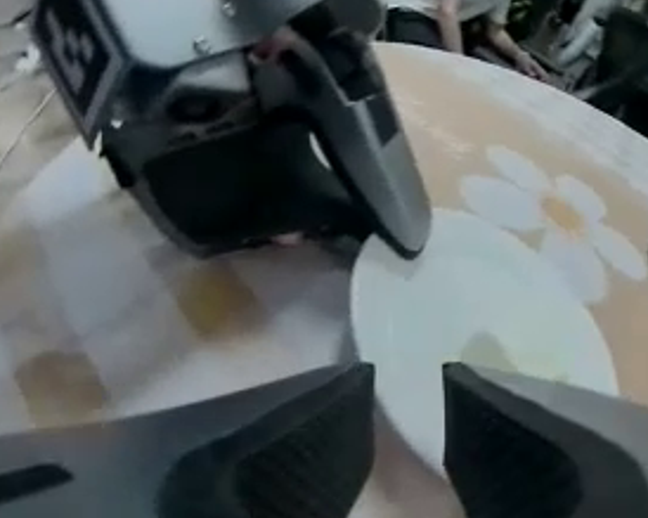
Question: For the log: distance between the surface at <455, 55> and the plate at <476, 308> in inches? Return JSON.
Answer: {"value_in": 19.2}

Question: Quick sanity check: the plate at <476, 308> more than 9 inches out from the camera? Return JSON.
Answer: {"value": false}

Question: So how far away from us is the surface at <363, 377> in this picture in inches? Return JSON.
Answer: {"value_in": 4.1}

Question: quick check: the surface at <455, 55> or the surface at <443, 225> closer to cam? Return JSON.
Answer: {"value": "surface at <443, 225>"}

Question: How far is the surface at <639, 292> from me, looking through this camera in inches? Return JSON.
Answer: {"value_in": 8.1}

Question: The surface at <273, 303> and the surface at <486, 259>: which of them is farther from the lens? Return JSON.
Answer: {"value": "surface at <486, 259>"}

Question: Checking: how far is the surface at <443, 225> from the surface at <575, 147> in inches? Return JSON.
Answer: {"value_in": 12.6}

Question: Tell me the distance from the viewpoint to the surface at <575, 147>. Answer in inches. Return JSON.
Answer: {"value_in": 14.2}

